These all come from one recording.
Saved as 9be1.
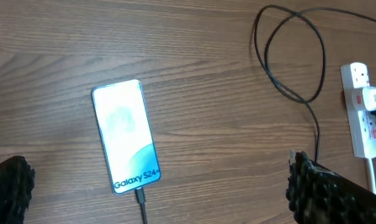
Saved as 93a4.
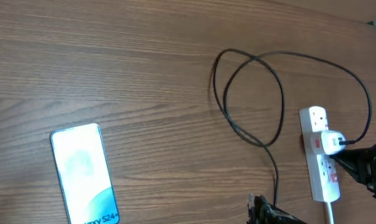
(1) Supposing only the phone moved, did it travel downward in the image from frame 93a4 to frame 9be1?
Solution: no
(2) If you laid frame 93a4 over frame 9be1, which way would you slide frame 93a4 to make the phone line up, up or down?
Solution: up
